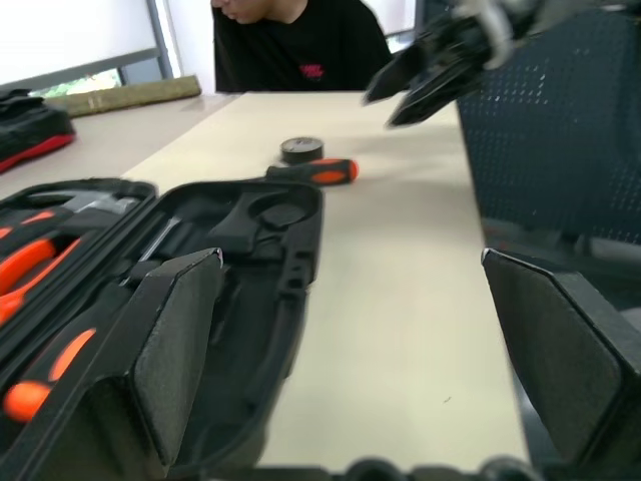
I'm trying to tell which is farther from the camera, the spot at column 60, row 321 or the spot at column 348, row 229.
spot at column 348, row 229

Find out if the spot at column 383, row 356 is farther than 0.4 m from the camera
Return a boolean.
False

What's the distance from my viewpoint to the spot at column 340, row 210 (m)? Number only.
0.336

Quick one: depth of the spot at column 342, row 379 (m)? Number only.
0.192

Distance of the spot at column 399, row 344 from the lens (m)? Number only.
0.208

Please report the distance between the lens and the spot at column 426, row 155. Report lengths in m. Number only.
0.425

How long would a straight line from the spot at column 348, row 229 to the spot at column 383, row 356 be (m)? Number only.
0.127

